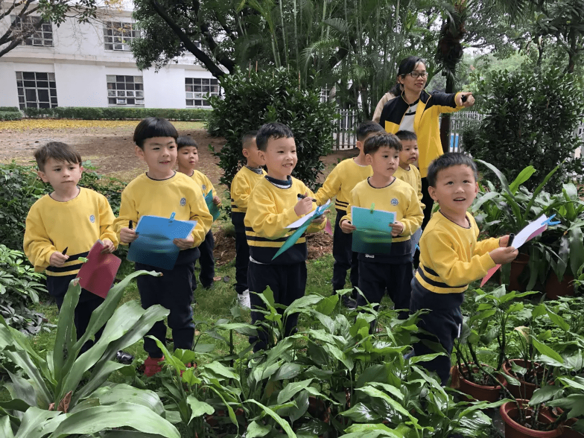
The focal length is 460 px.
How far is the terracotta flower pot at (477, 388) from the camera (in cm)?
223.8
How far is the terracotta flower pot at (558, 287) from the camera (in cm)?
388.3
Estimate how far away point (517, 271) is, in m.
4.066
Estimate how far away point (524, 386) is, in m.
2.199
